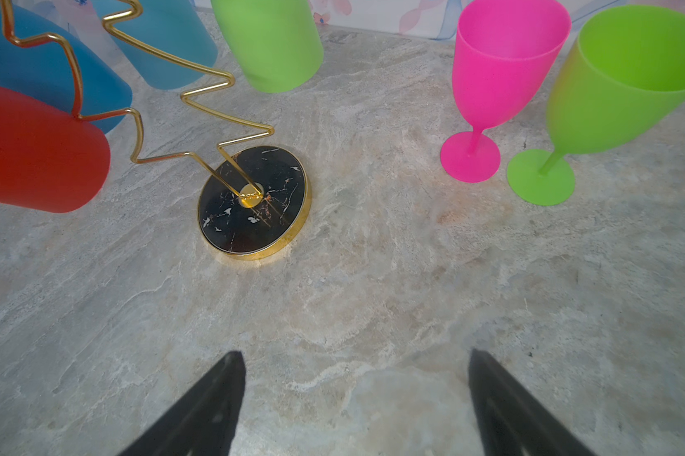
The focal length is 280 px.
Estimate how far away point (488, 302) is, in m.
0.293
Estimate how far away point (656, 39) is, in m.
0.210
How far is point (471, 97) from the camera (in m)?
0.251
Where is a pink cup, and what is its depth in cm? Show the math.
Location: (513, 27)
Edge pixels: (453, 62), (528, 101)
Span in pixels = √((528 − 453)² + (101 − 62)²) = 85 px
True span ≈ 7.2 cm
Distance from the camera = focal length × true span ÷ span in pixels = 280 × 7.2 ÷ 85 = 23.7 cm
